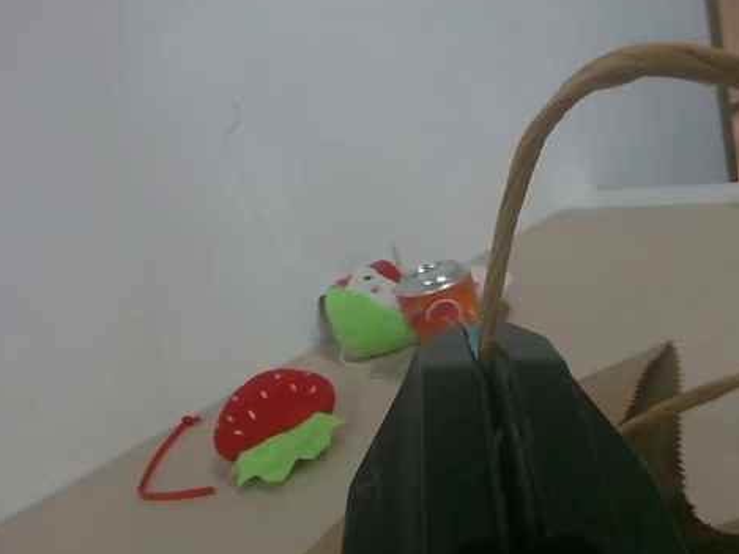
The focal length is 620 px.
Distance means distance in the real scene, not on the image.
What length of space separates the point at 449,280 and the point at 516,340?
40.6 cm

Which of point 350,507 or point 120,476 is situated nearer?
point 350,507

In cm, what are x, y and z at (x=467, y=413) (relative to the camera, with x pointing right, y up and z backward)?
(1.1, -1.5, -6.9)

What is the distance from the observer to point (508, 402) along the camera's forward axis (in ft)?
0.225

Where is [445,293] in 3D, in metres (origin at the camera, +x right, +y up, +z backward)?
(0.058, -0.013, -0.479)

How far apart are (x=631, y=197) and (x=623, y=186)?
0.112m

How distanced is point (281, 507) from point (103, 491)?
0.186 meters

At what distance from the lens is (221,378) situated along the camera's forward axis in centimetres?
60.0

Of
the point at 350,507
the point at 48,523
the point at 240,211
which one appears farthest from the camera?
the point at 240,211

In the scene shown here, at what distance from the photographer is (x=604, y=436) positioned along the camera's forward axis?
2.55 inches

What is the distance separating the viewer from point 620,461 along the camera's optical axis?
62mm

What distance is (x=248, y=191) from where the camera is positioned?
2.027 ft

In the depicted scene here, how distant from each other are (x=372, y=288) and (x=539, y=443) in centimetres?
51.9

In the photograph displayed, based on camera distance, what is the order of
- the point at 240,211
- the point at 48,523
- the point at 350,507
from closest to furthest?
the point at 350,507 → the point at 48,523 → the point at 240,211

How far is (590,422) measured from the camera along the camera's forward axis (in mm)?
66

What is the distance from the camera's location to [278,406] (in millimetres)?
456

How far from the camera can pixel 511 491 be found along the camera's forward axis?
0.201ft

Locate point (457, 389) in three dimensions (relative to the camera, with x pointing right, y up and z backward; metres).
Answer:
(0.010, -0.013, -0.073)

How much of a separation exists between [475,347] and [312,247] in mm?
575

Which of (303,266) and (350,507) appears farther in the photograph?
(303,266)

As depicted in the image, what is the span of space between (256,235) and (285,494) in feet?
0.929

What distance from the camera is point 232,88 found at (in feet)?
2.008
